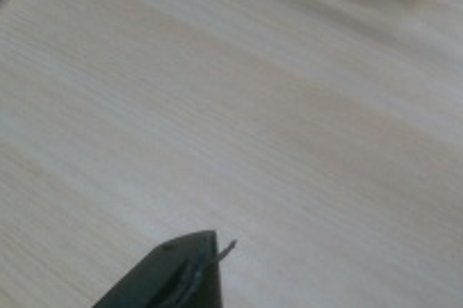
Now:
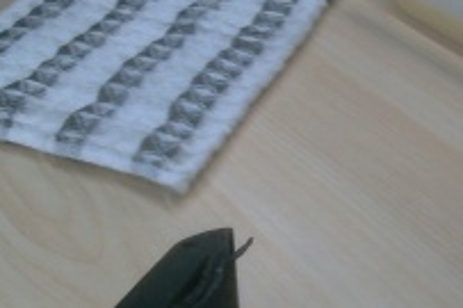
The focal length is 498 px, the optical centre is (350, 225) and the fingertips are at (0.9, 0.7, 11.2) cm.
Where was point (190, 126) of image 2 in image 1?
out of view
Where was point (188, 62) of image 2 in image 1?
out of view
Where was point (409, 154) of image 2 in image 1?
[146, 37]
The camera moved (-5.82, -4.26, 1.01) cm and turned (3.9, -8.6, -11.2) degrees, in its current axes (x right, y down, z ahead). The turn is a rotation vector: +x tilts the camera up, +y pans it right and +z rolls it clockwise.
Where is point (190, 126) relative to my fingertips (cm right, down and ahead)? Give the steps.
Same point in image 1: out of view, so can't triangulate
Depth by eye ≈ 20.1 cm
Right of the camera = (x - centre x) · depth / focal length = (190 - 350) · 20.1 / 498 = -6.5 cm
Down from the camera = (y - centre y) · depth / focal length = (126 - 225) · 20.1 / 498 = -4.0 cm
Offset = (right, down, depth) - fingertips = (-6.5, -4.0, 20.1) - (0.9, 0.7, 11.2) = (-7.4, -4.7, 8.9) cm
If I closed now, would that point be between the fingertips? no
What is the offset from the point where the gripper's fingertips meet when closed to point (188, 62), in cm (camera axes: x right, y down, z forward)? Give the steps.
Same point in image 1: out of view, so can't triangulate
Depth by eye ≈ 22.4 cm
Right of the camera = (x - centre x) · depth / focal length = (188 - 350) · 22.4 / 498 = -7.3 cm
Down from the camera = (y - centre y) · depth / focal length = (62 - 225) · 22.4 / 498 = -7.3 cm
Offset = (right, down, depth) - fingertips = (-7.3, -7.3, 22.4) - (0.9, 0.7, 11.2) = (-8.2, -8.0, 11.2) cm
If I closed now, would that point be between the fingertips? no
